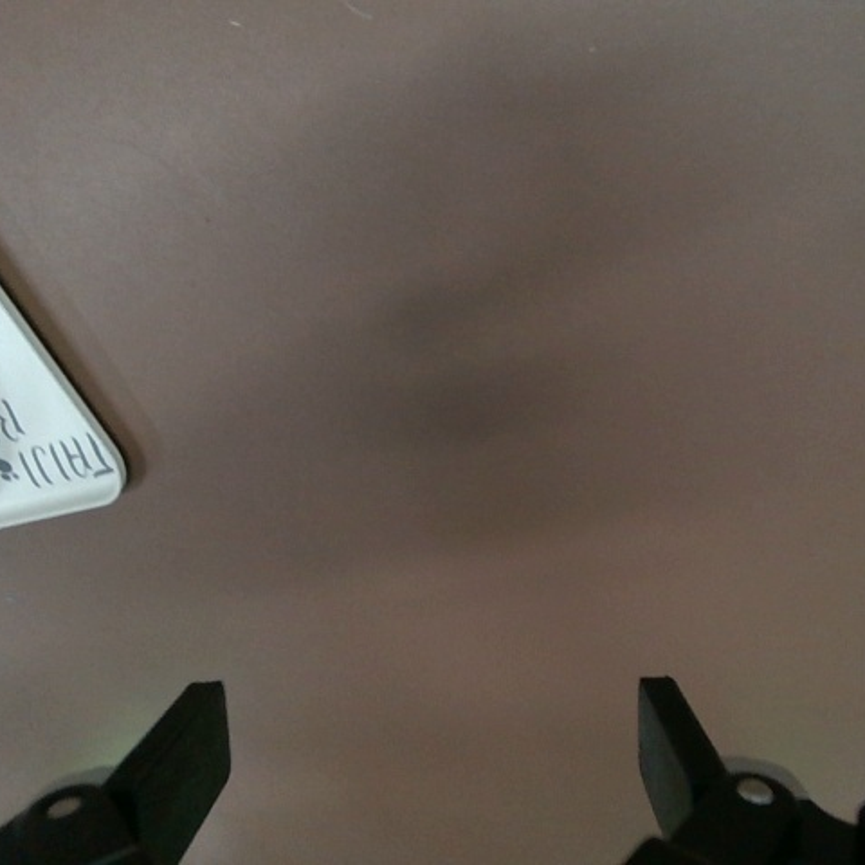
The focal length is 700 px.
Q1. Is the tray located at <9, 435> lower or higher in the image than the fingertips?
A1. higher

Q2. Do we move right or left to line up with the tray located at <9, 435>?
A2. left

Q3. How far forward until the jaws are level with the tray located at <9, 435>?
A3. 29.9cm

